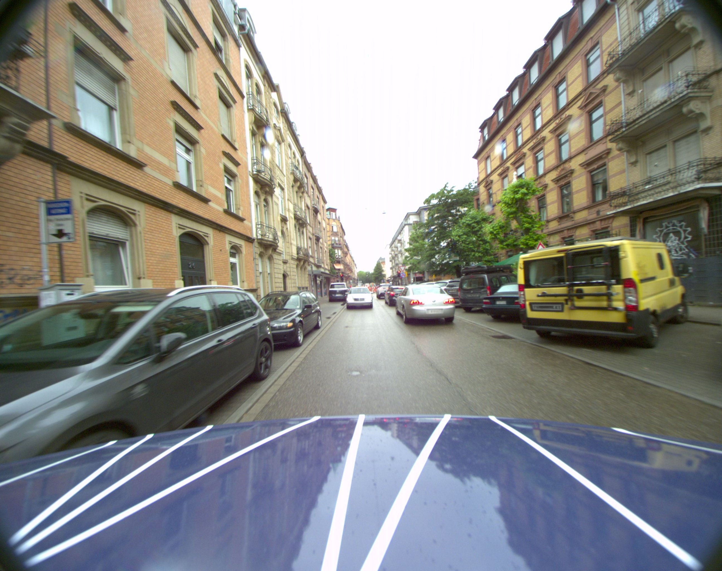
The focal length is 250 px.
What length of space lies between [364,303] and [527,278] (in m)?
11.0

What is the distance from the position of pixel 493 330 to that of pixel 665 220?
11131mm

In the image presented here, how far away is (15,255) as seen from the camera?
4154 millimetres

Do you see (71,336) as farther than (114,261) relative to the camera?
No

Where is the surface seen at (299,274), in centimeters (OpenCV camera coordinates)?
(-568, -128, 2286)

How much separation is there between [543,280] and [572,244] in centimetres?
1290

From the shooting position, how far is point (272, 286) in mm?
16203

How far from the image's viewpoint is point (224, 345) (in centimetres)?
325

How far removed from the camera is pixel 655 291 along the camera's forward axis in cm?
504

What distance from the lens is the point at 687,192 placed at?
1006 centimetres

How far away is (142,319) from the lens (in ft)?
7.99

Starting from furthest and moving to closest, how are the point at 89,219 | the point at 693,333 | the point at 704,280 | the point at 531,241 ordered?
1. the point at 531,241
2. the point at 704,280
3. the point at 693,333
4. the point at 89,219

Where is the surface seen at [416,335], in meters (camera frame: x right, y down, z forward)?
(1.73, 1.51, 8.11)

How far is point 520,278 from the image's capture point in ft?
19.8

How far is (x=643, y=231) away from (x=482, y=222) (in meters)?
12.5

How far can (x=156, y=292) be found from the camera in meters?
7.04

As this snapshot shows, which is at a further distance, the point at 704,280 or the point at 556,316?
the point at 704,280

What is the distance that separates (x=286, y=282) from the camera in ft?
64.6

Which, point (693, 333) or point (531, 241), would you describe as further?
point (531, 241)

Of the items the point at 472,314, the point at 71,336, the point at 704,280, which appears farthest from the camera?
the point at 472,314

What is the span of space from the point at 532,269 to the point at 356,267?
5814 centimetres

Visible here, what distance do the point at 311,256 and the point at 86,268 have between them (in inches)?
897

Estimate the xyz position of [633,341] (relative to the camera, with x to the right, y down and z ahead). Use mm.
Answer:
(4810, 943, 4502)
